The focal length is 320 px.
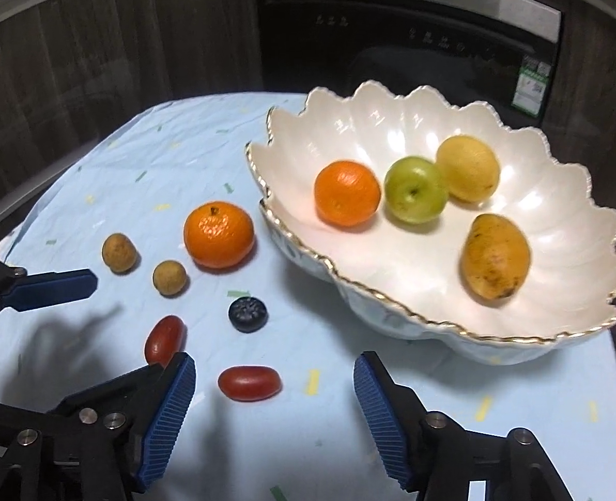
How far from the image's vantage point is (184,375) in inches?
3.80

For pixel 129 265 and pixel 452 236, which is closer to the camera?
pixel 129 265

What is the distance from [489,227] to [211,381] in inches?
7.43

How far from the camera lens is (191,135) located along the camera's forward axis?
341mm

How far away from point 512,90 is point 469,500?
1.613ft

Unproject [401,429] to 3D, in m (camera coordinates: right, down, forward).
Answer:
(0.026, 0.047, 0.072)

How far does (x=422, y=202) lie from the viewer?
0.203 metres

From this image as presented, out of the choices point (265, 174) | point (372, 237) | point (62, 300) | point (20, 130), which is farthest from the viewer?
point (20, 130)

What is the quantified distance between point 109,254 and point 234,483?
16.5cm

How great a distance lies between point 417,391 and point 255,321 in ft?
0.316

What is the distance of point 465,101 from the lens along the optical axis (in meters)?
0.424

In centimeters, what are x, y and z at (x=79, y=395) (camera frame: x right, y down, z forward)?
(-8.2, 5.2, 8.5)

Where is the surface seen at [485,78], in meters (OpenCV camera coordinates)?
(0.274, -0.262, 0.377)

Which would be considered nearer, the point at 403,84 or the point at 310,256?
the point at 310,256

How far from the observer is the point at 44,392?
5.09 inches

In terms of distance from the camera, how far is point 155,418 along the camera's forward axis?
0.227 feet

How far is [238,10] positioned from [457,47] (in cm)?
47.8

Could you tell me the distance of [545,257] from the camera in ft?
0.662

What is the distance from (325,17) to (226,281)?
21.52 inches

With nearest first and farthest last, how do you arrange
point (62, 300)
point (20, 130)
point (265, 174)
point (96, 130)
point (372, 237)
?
1. point (62, 300)
2. point (265, 174)
3. point (372, 237)
4. point (20, 130)
5. point (96, 130)

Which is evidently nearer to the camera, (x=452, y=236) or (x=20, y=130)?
(x=452, y=236)

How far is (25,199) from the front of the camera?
410 millimetres

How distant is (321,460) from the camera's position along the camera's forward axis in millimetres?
124
